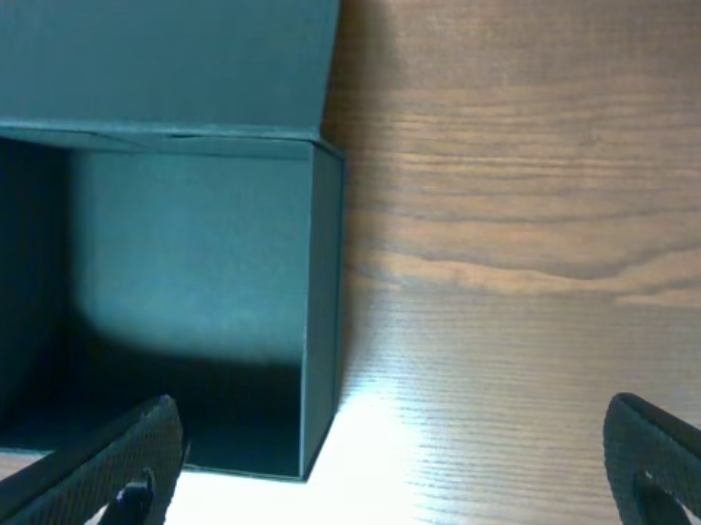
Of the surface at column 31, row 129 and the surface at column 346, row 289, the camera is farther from the surface at column 346, row 289.
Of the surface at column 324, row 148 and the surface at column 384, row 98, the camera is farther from the surface at column 384, row 98.
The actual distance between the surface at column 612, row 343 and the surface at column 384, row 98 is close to 21.7 centimeters.
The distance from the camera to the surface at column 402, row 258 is 31.2 centimeters.
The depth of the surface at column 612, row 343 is 29.5 centimeters.
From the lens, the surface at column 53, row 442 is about 28.7 centimeters away.
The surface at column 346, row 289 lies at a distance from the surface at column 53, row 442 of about 19.4 centimeters.
